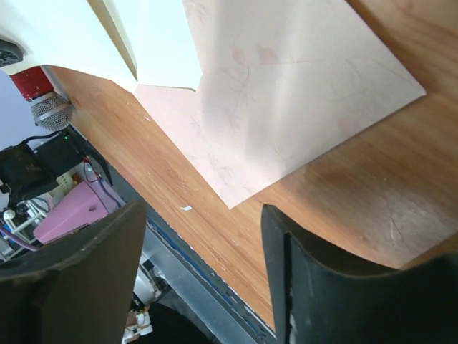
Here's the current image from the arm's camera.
From the hand's current position, the pink envelope near (x=287, y=94) is to the right.
Depth-wise, along the approach, the pink envelope near (x=287, y=94) lies in front of the fingers by fifteen millimetres.
